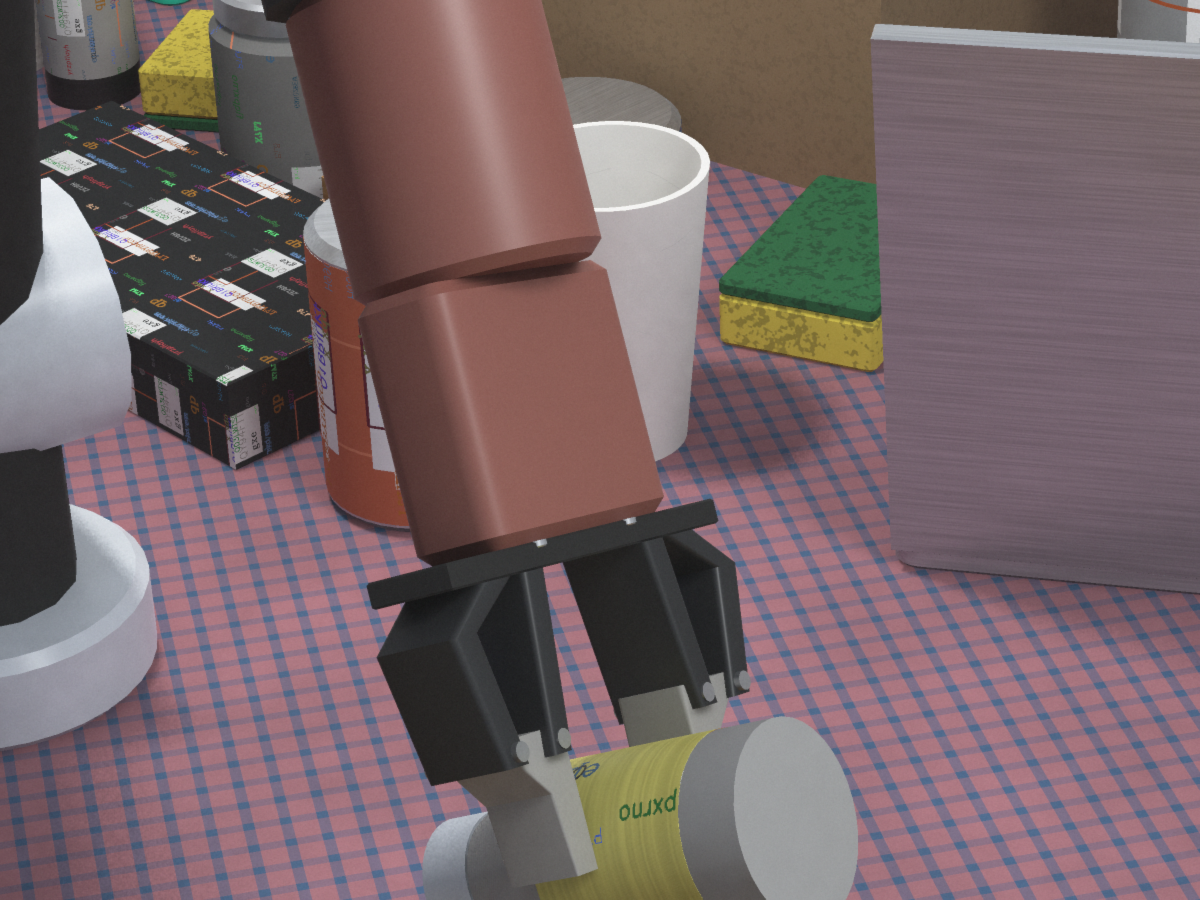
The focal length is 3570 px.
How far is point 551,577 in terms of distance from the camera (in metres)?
1.25

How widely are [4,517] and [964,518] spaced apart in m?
0.33

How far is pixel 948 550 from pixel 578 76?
1.315ft

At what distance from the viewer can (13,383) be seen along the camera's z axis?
3.681ft

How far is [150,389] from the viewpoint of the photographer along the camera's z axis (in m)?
1.34

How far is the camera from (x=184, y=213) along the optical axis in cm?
142.4

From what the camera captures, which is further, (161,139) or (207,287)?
(161,139)

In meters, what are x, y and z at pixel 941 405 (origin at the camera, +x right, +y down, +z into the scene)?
(0.114, -0.015, 1.193)

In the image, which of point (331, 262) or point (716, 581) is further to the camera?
point (331, 262)

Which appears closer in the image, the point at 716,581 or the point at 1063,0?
the point at 716,581

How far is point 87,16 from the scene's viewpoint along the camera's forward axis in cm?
157.9

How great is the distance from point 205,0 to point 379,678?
23.41 inches

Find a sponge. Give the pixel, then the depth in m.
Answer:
[812, 281], 1.372 m

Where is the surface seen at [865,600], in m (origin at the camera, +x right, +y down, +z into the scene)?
(0.091, 0.052, 1.228)

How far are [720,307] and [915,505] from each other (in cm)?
18.4

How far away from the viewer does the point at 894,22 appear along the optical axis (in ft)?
4.76

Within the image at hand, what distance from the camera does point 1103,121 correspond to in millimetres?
1103

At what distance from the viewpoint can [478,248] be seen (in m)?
0.78
